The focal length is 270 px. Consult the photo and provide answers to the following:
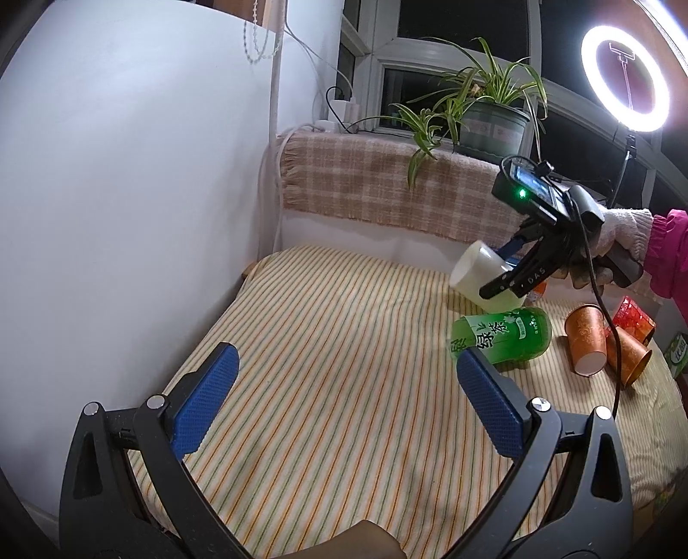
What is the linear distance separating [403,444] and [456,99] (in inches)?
16.52

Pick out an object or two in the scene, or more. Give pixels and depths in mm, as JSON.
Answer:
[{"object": "striped worktop", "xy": [335, 335], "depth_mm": 298}, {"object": "green tea bottle", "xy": [503, 335], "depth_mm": 228}]

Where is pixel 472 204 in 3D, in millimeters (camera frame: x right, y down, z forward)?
(188, -103, 346)

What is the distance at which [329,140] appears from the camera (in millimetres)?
374

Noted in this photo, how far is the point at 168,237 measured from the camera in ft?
0.829

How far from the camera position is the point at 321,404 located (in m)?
0.219

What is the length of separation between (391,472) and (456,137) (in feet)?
1.237

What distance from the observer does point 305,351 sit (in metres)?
0.273

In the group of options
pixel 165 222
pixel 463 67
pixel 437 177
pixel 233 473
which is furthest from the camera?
pixel 463 67

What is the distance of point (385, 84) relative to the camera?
2.897 ft

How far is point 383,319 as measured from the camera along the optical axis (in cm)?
32.5

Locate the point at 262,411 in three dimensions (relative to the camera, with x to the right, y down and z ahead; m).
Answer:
(-0.073, 0.121, 0.206)

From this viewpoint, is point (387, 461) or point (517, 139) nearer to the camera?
point (387, 461)

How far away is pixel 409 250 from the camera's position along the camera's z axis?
41.9 cm

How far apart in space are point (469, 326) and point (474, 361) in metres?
0.172

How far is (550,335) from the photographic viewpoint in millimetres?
230

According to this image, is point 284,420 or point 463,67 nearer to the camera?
point 284,420

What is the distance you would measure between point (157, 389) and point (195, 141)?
12.16 inches
